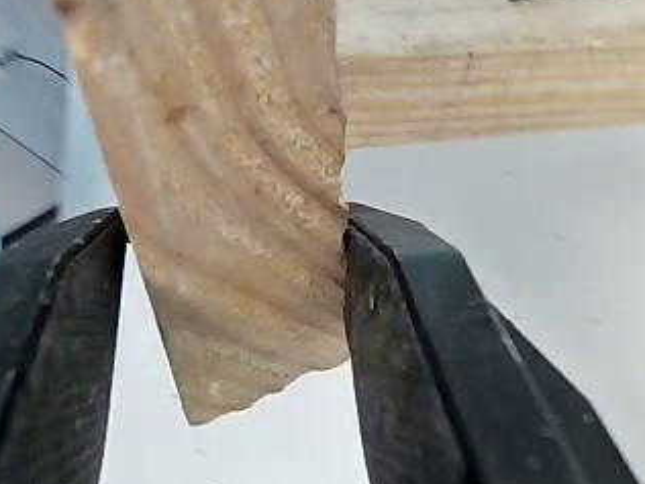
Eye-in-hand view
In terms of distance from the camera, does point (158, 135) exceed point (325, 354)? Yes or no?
No.
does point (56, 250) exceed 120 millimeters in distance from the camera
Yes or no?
No.
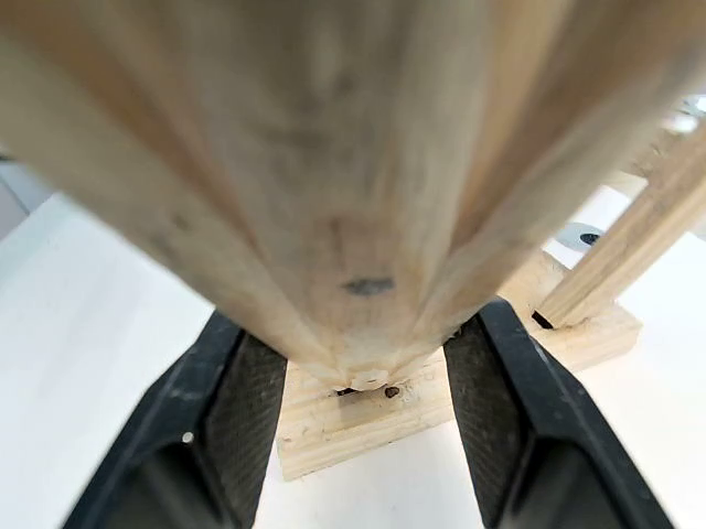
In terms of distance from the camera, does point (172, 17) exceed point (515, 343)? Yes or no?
No.
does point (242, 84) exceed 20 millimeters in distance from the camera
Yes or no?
Yes.
